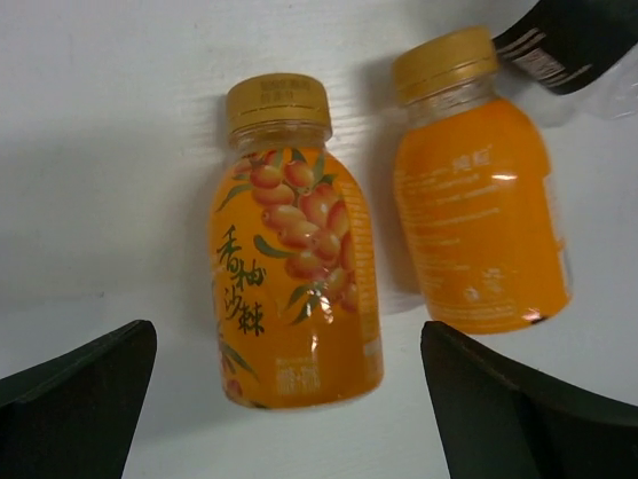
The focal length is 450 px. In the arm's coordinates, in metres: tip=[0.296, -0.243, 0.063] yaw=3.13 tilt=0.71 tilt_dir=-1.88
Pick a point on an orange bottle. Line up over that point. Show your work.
Orange bottle: pixel (290, 220)
Spot straight below the gripper: (286, 330)
Error right in the picture ≈ 0.004 m
Error up in the picture ≈ 0.036 m
Picture right, in the arm's axes = (cos(yaw), sin(yaw)) = (cos(3.13), sin(3.13)) = (-1.000, 0.012)
Picture up, in the arm's axes = (-sin(yaw), cos(yaw)) = (-0.012, -1.000)
Move = error right · picture right + error up · picture up = 0.004 · (-1.000, 0.012) + 0.036 · (-0.012, -1.000) = (-0.004, -0.036) m
Target = tip + move = (0.296, -0.243) + (-0.004, -0.036) = (0.292, -0.279) m
Distance to move = √((-0.004)² + (-0.036)²) = 0.036 m
Lined up to begin with (within 0.02 m)? 0.036 ≥ 0.02, so no
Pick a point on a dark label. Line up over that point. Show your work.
Dark label: pixel (567, 42)
Spot straight below the gripper: (286, 330)
Error right in the picture ≈ 0.114 m
Error up in the picture ≈ 0.100 m
Picture right, in the arm's axes = (cos(yaw), sin(yaw)) = (cos(3.13), sin(3.13)) = (-1.000, 0.012)
Picture up, in the arm's axes = (-sin(yaw), cos(yaw)) = (-0.012, -1.000)
Move = error right · picture right + error up · picture up = 0.114 · (-1.000, 0.012) + 0.100 · (-0.012, -1.000) = (-0.115, -0.099) m
Target = tip + move = (0.296, -0.243) + (-0.115, -0.099) = (0.181, -0.342) m
Distance to move = √((-0.115)² + (-0.099)²) = 0.152 m
Lined up to begin with (within 0.02 m)? 0.152 ≥ 0.02, so no
